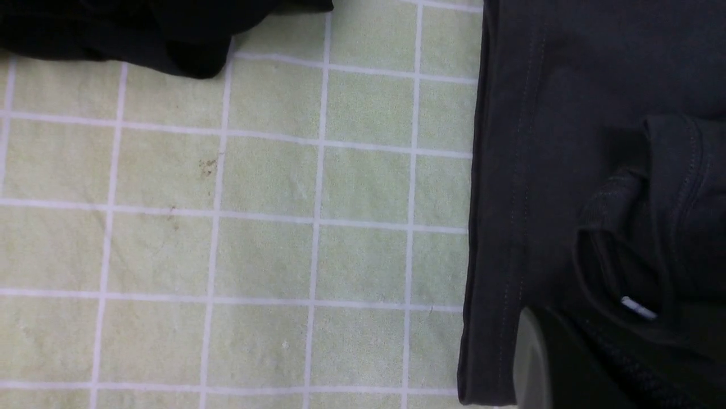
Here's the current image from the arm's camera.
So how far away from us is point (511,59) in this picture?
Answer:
9.9 inches.
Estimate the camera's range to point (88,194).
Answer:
9.3 inches.
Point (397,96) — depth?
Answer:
10.4 inches.
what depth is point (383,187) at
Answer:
10.2 inches.
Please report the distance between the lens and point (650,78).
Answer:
10.7 inches.
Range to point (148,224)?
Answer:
9.4 inches.
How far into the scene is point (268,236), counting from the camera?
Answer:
9.8 inches.
